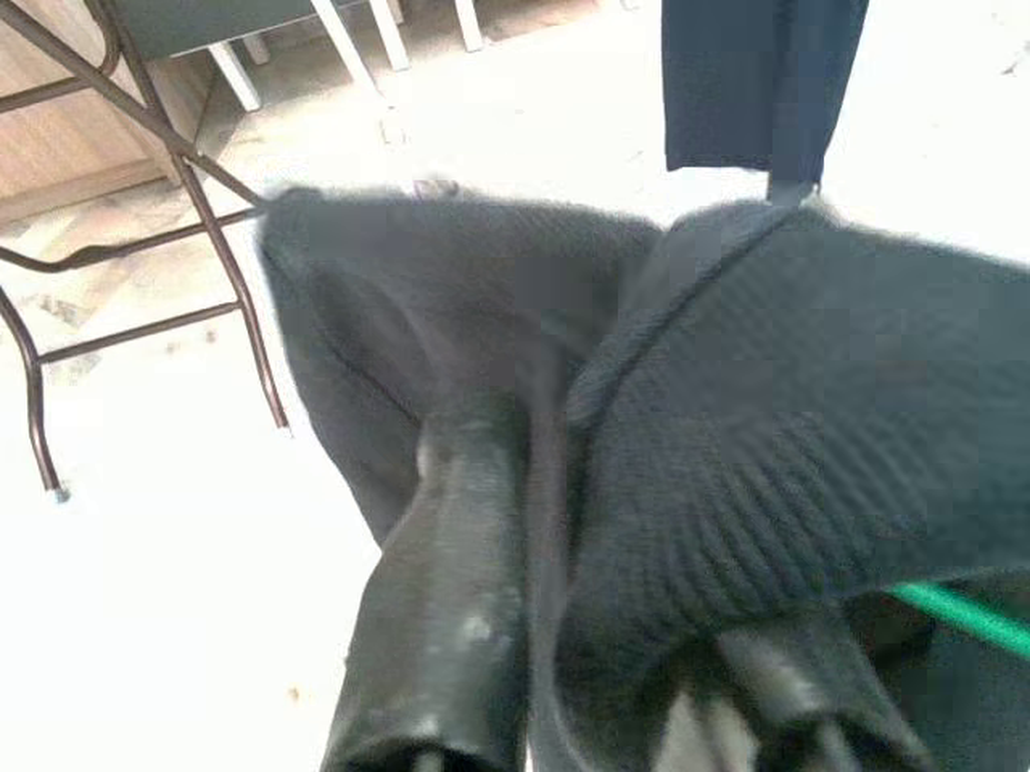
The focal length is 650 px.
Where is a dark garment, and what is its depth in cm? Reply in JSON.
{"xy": [781, 57], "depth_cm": 74.6}
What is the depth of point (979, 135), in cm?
104.2
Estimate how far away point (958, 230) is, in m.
0.945
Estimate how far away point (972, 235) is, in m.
0.936
